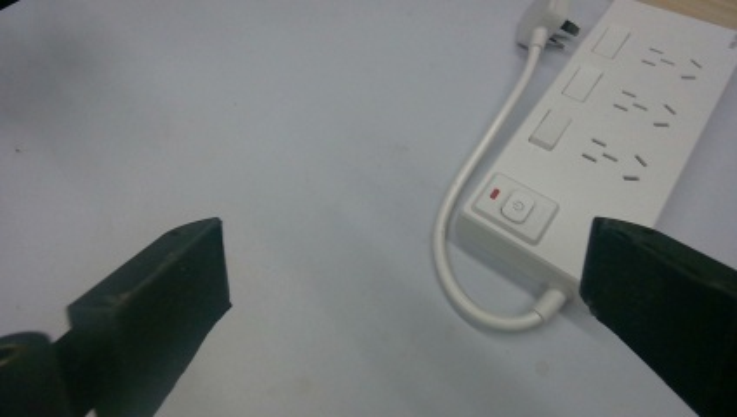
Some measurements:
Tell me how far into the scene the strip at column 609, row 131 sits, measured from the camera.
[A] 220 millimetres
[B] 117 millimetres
[A] 220 millimetres
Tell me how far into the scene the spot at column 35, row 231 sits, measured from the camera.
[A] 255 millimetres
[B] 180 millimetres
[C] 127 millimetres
[A] 255 millimetres
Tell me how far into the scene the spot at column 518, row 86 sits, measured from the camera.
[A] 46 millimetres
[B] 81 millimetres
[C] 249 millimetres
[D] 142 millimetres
[C] 249 millimetres
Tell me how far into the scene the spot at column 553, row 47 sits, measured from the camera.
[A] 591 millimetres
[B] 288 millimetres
[B] 288 millimetres
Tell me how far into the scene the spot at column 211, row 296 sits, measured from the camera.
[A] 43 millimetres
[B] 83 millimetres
[B] 83 millimetres
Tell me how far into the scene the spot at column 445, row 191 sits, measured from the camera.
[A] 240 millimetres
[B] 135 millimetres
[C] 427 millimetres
[A] 240 millimetres
